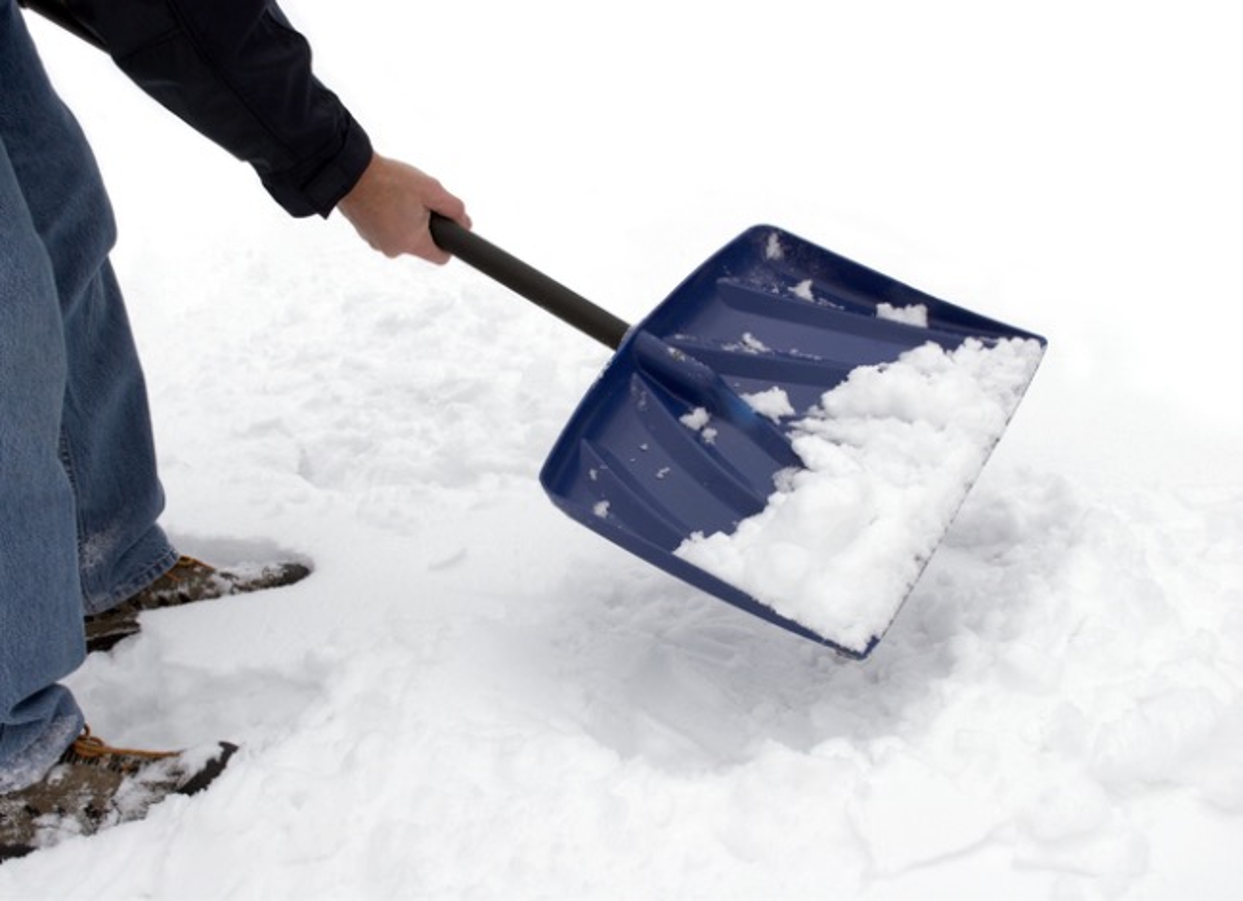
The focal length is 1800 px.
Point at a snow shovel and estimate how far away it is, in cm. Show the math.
Position in the image: (754, 429)
Edges: (438, 245), (972, 475)
Size in pixels = √((972 − 438)² + (475 − 245)²) = 581 px
Actual size ≈ 60.3 cm
Distance = focal length × actual size / size in pixels = 1800 × 60.3 / 581 = 186.8 cm
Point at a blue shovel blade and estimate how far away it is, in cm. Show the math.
Position in the image: (712, 372)
Edges: (586, 525), (876, 272)
Size in pixels = √((876 − 586)² + (525 − 272)²) = 385 px
Actual size ≈ 40.2 cm
Distance = focal length × actual size / size in pixels = 1800 × 40.2 / 385 = 187.9 cm
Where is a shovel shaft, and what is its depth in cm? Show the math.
Position in the image: (528, 282)
Edges: (431, 222), (622, 337)
Size in pixels = √((622 − 431)² + (337 − 222)²) = 223 px
Actual size ≈ 23.5 cm
Distance = focal length × actual size / size in pixels = 1800 × 23.5 / 223 = 189.7 cm
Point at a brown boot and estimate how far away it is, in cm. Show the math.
Position in the image: (186, 592)
Edges: (87, 626), (308, 567)
Size in pixels = √((308 − 87)² + (626 − 567)²) = 229 px
Actual size ≈ 25.0 cm
Distance = focal length × actual size / size in pixels = 1800 × 25.0 / 229 = 196.5 cm
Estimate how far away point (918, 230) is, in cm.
256.8
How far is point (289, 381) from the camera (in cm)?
234.7
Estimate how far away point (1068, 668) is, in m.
1.673
